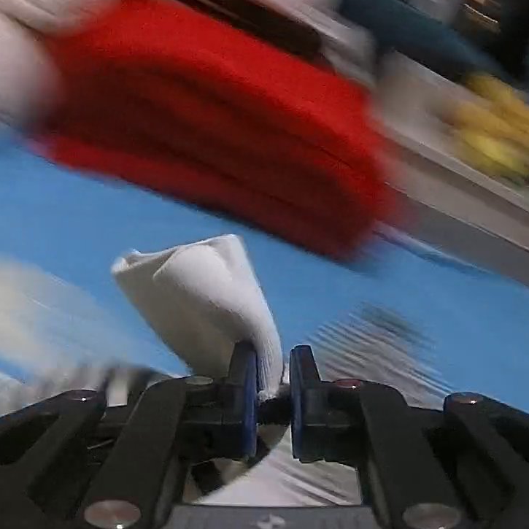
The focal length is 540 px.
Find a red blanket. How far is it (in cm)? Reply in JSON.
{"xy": [179, 104], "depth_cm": 69.2}
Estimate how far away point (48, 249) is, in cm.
55.2
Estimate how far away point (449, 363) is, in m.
0.726
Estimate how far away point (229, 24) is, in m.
0.764
